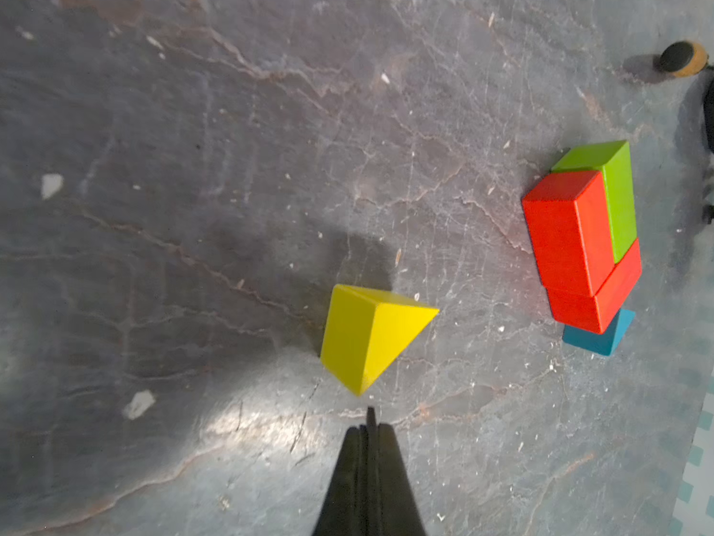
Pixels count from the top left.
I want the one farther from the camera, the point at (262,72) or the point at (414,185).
point at (414,185)
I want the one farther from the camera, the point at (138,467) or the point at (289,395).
point at (289,395)
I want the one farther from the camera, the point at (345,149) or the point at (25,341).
point at (345,149)
